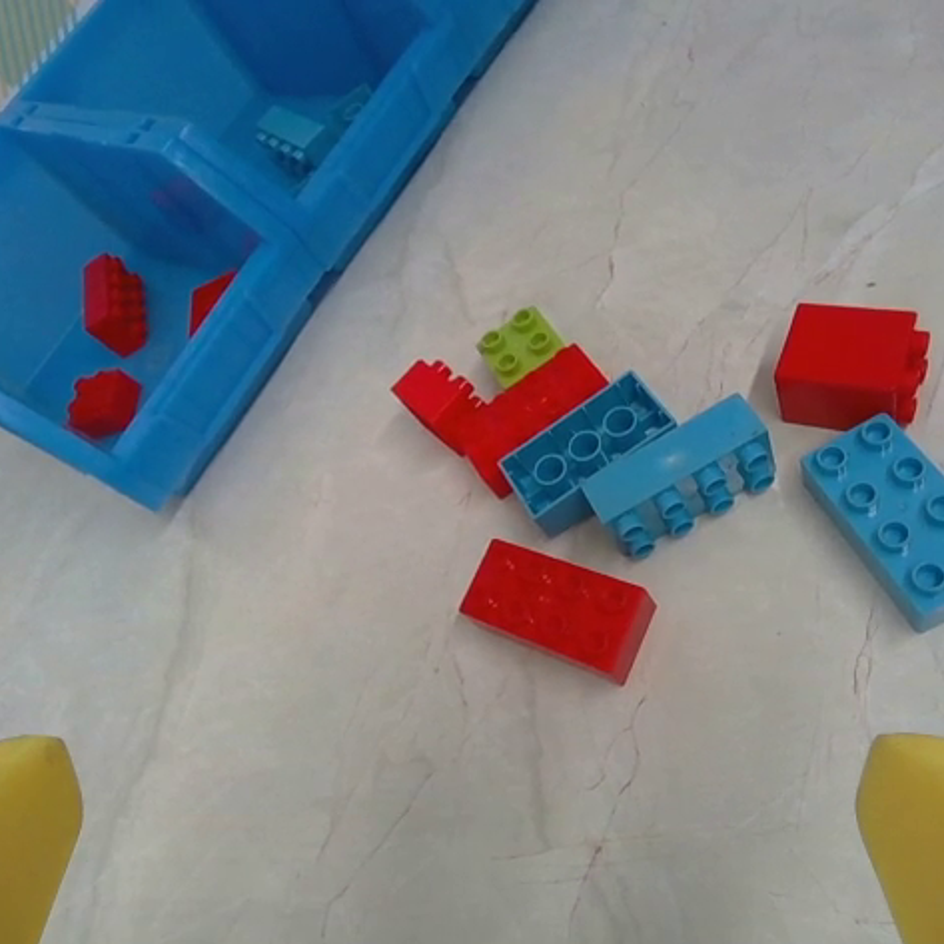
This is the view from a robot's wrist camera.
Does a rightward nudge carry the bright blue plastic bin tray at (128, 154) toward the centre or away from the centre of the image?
toward the centre
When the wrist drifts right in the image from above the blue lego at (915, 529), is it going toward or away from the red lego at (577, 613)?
away from
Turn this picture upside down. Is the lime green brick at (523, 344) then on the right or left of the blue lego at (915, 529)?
right
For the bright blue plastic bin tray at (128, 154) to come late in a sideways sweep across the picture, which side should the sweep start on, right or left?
right
